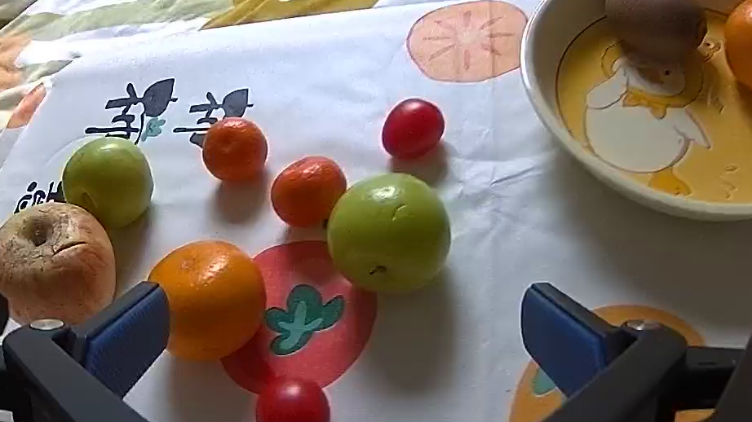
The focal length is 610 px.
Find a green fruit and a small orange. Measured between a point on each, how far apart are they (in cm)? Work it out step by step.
Green fruit: at (389, 228), depth ≈ 25.1 cm
Small orange: at (212, 283), depth ≈ 25.7 cm
Gap across the image ≈ 8.0 cm
Depth gap = 25.7 - 25.1 = 0.6 cm
Straight-line distance = sqrt(gap across the image^2 + depth gap^2) = sqrt(8.0^2 + 0.6^2) = 8.0 cm
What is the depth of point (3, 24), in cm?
100.7
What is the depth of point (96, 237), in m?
0.291
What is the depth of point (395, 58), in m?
0.388
